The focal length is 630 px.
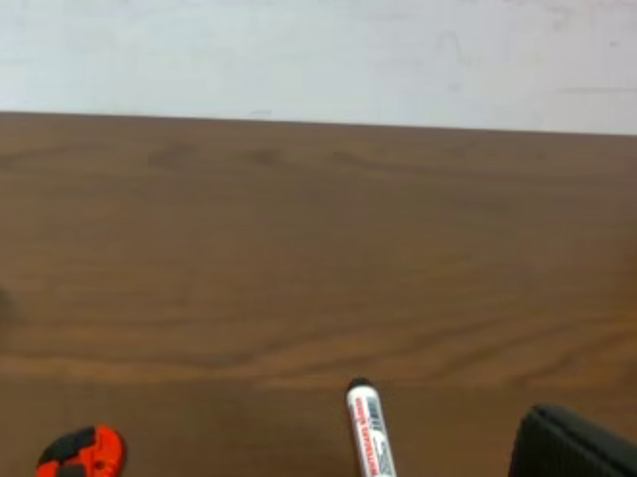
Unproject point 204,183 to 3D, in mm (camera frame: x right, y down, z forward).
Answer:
(-94, -45, 506)

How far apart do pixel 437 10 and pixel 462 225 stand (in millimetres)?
226

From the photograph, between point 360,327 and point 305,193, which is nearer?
point 360,327

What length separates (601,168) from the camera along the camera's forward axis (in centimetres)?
65.6

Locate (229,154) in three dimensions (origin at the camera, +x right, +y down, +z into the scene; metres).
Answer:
(-0.080, -0.075, 0.557)

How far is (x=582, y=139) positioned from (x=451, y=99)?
15.4 cm

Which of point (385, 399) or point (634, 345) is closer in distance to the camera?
point (385, 399)

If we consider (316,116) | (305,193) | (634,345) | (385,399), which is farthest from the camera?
(316,116)

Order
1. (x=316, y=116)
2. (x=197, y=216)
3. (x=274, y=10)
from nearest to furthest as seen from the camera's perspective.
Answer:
1. (x=197, y=216)
2. (x=274, y=10)
3. (x=316, y=116)

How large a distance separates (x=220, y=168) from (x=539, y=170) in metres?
0.304

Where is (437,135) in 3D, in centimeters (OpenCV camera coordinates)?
(11.7, -10.5, 66.3)

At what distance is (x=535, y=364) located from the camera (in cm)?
39.1

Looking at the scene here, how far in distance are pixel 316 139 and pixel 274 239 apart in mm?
187

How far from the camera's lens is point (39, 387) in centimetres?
30.4

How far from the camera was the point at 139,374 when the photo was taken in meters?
0.325

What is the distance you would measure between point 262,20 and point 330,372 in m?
0.357

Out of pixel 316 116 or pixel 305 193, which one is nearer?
pixel 305 193

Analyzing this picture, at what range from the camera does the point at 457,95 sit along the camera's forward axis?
666 mm

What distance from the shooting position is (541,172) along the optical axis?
627mm

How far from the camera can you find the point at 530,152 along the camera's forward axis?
0.659m

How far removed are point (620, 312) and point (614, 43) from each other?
34.3cm

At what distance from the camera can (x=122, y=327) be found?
0.351m

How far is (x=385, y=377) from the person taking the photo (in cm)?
35.8
